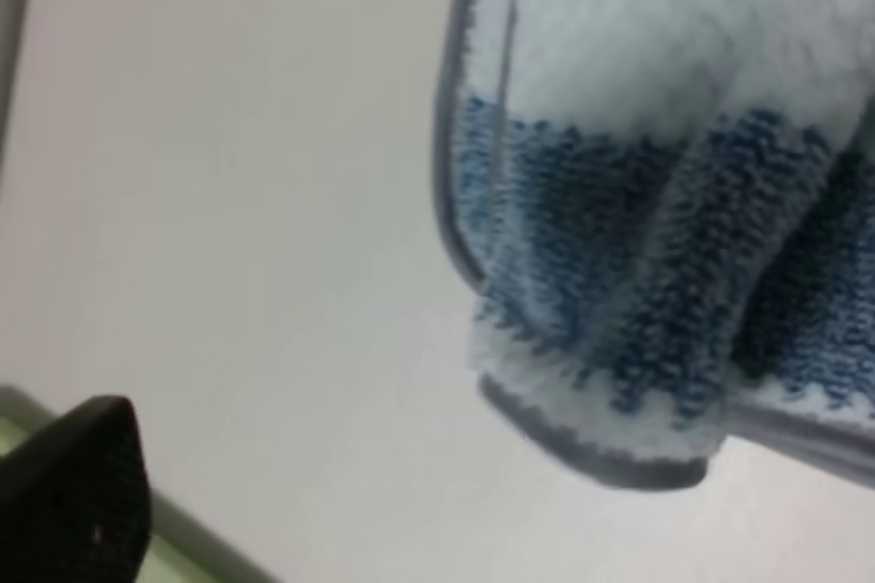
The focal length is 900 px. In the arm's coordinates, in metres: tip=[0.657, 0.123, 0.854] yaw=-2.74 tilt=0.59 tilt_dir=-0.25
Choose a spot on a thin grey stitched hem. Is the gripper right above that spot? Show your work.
Thin grey stitched hem: pixel (614, 470)
Where the gripper would land: (573, 412)
Error right in the image: about 0.007 m
Error up in the image: about -0.009 m
Image right, in the arm's axes = (cos(yaw), sin(yaw)) = (cos(-2.74), sin(-2.74)) = (-0.920, -0.391)
Image up, in the arm's axes = (-sin(yaw), cos(yaw)) = (0.391, -0.920)
Move = error right * image right + error up * image up = 0.007 * (-0.920, -0.391) + (-0.009) * (0.391, -0.920) = (-0.010, 0.006) m
Goal = tip + move = (0.657, 0.123) + (-0.010, 0.006) = (0.647, 0.129) m
Length of the move = sqrt((-0.010)^2 + 0.006^2) = 0.012 m
Lined up (within 0.02 m)? 0.012 < 0.02, so yes
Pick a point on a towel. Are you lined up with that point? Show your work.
Towel: pixel (704, 127)
Where the gripper would land: (573, 412)
Error right in the image: about 0.016 m
Error up in the image: about 0.044 m
Image right, in the arm's axes = (cos(yaw), sin(yaw)) = (cos(-2.74), sin(-2.74)) = (-0.920, -0.391)
Image up, in the arm's axes = (-sin(yaw), cos(yaw)) = (0.391, -0.920)
Move = error right * image right + error up * image up = 0.016 * (-0.920, -0.391) + 0.044 * (0.391, -0.920) = (0.002, -0.047) m
Goal = tip + move = (0.657, 0.123) + (0.002, -0.047) = (0.659, 0.076) m
Length of the move = sqrt(0.002^2 + (-0.047)^2) = 0.047 m
Lined up (within 0.02 m)? 0.047 >= 0.02, so no
